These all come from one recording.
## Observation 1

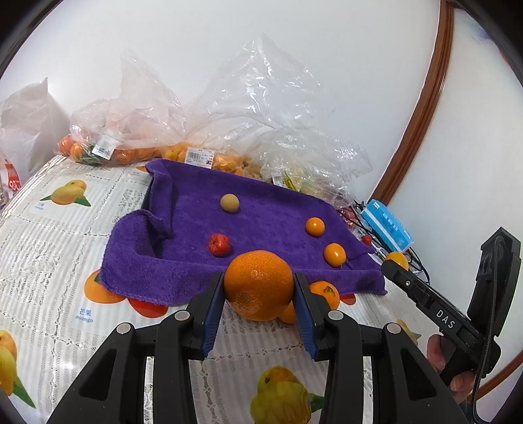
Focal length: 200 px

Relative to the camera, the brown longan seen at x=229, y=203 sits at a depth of 0.282 m.
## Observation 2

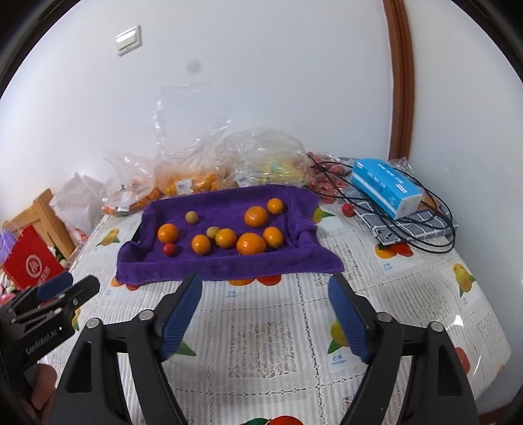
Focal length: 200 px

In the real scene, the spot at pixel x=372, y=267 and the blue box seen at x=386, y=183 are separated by 0.178 m, point to point.
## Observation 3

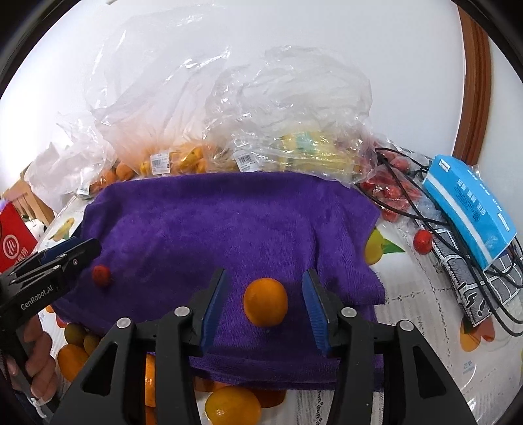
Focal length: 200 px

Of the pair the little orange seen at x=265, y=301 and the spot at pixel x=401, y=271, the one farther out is the spot at pixel x=401, y=271.
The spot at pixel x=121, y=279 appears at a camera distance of 0.168 m.
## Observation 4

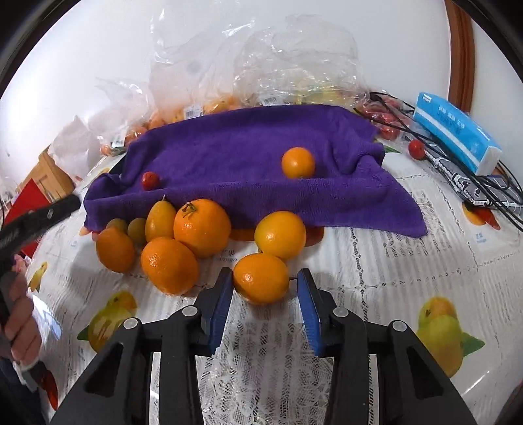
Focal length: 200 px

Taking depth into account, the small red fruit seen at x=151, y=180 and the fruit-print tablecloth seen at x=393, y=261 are 0.257 m apart.
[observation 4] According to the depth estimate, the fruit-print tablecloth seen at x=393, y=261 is 0.126 m from the camera.
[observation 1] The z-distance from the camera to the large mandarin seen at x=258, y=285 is 0.099 m.
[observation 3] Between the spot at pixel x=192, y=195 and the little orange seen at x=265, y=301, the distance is 0.181 m.
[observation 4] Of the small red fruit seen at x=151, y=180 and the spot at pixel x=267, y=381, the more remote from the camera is the small red fruit seen at x=151, y=180.
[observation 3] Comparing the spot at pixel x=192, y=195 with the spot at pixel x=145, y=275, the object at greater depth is the spot at pixel x=192, y=195.
